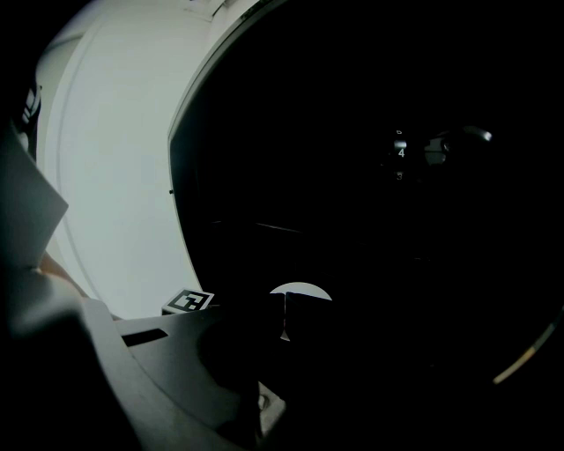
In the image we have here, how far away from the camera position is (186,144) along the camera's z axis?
0.532 ft

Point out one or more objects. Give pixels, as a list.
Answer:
- numbered dial (401, 151)

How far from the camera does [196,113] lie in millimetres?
101
